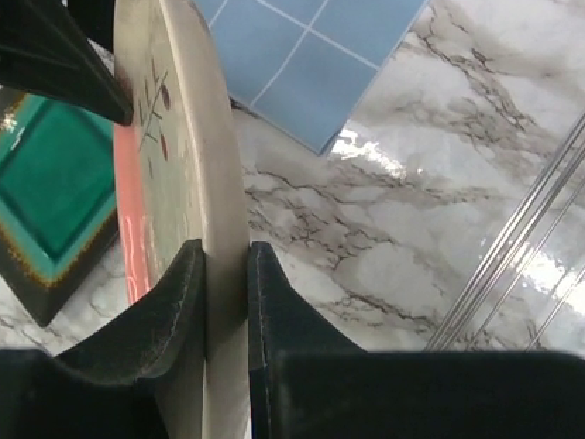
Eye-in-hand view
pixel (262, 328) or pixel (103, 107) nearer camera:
pixel (262, 328)
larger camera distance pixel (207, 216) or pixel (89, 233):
pixel (89, 233)
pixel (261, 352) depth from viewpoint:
8.0 cm
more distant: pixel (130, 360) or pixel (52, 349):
pixel (52, 349)
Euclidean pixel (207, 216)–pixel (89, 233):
39.6 cm
